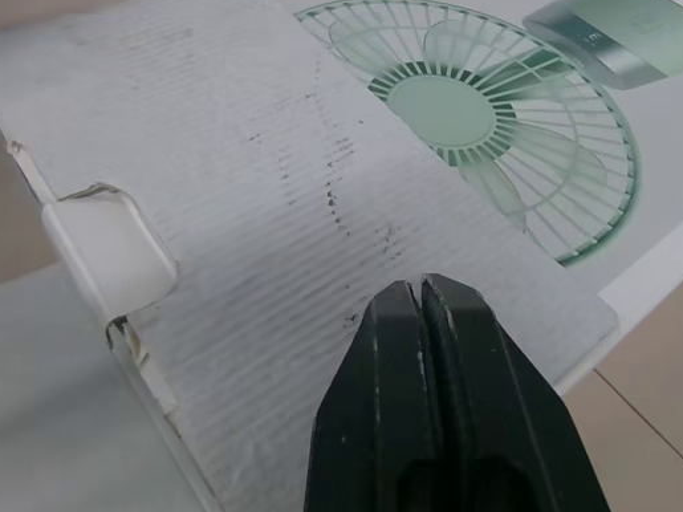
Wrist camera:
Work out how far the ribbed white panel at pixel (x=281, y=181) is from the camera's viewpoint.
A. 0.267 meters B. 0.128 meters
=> B. 0.128 meters
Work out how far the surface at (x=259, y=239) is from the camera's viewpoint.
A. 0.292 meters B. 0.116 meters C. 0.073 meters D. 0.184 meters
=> B. 0.116 meters
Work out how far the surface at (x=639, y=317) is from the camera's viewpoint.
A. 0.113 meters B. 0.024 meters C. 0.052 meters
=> A. 0.113 meters
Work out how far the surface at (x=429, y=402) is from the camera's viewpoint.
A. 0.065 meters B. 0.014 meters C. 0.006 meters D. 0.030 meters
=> A. 0.065 meters
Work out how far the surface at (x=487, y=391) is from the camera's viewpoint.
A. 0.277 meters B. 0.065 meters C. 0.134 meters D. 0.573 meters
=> B. 0.065 meters
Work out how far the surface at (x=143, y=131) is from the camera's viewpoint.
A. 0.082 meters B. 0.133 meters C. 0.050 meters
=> B. 0.133 meters
